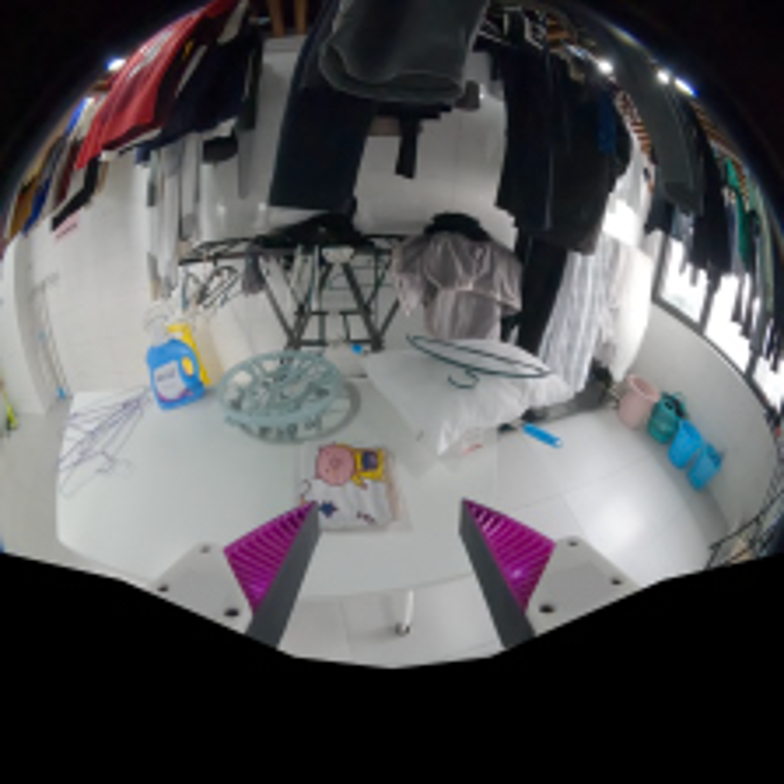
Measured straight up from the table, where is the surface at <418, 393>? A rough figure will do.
110 mm
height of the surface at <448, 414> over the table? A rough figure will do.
105 mm
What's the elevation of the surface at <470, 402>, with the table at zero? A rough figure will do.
119 mm
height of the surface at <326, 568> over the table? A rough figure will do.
0 mm
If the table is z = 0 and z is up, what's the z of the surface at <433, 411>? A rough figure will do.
104 mm
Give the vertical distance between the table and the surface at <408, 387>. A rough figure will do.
108 mm
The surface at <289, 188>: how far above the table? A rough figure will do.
506 mm
